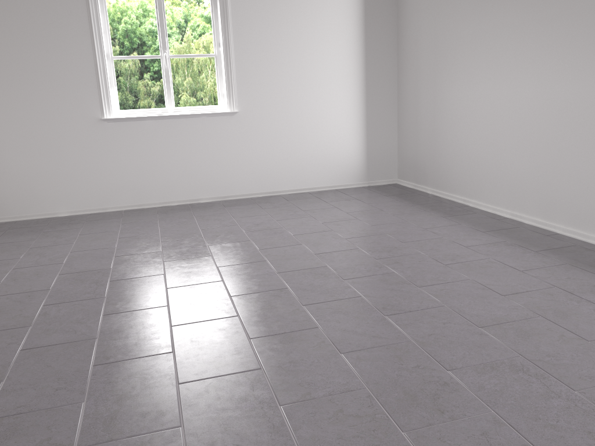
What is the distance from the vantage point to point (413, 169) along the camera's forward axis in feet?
17.3

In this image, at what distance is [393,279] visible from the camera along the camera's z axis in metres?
2.71

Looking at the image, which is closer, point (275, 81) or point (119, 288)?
point (119, 288)

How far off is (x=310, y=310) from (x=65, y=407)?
3.55ft

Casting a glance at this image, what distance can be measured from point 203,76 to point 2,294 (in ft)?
9.75

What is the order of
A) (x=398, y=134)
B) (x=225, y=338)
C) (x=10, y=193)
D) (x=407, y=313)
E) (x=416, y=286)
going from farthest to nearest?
(x=398, y=134) → (x=10, y=193) → (x=416, y=286) → (x=407, y=313) → (x=225, y=338)

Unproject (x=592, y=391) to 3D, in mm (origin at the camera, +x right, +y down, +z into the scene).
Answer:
(938, 537, 1639)

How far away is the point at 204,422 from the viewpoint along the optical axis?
1578 millimetres

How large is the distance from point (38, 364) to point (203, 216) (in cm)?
252

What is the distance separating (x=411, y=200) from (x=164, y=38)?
275 cm

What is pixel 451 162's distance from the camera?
4583 mm

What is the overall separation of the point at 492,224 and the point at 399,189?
1.61m

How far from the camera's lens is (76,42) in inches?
176

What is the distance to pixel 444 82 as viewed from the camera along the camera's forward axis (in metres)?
4.54

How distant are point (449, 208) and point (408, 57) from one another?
5.67 ft

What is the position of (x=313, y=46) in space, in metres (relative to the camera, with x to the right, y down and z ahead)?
(0.16, -1.74, 5.06)

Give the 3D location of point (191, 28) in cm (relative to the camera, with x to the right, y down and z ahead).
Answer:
(-101, -186, 491)

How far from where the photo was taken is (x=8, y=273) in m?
3.15

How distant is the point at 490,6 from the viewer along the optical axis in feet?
12.6

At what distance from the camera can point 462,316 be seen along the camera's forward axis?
7.32ft

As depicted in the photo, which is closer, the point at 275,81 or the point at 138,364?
the point at 138,364

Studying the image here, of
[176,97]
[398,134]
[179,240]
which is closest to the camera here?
[179,240]

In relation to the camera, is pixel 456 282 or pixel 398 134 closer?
pixel 456 282
